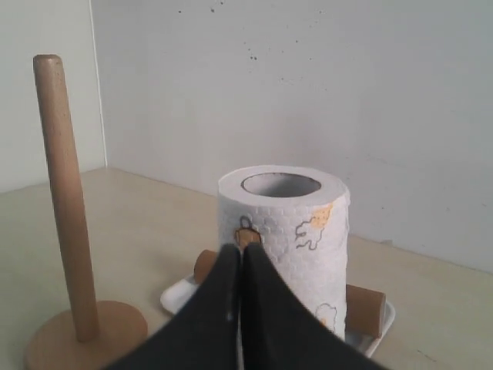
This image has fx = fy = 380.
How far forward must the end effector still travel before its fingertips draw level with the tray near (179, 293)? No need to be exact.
0.33 meters along the approach axis.
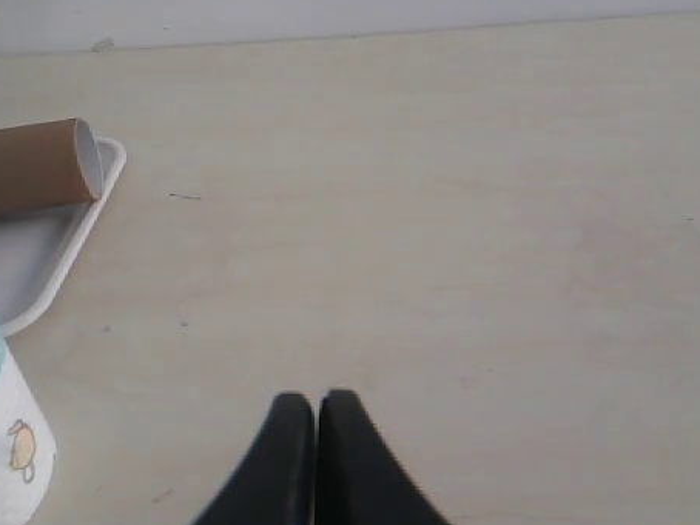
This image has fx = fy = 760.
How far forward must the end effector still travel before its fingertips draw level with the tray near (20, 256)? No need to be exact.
0.30 meters along the approach axis.
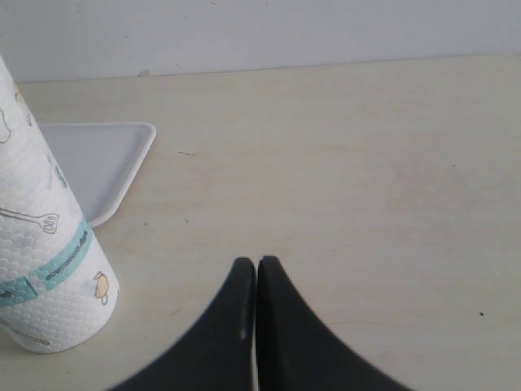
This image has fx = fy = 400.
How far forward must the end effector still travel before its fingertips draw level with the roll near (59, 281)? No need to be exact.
0.12 meters along the approach axis.
